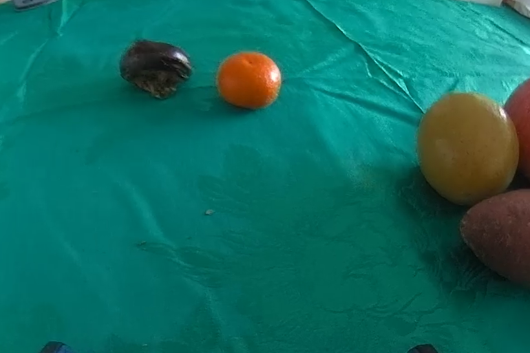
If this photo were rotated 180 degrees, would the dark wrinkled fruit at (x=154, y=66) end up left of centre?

no

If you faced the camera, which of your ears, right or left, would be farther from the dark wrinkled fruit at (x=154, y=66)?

left

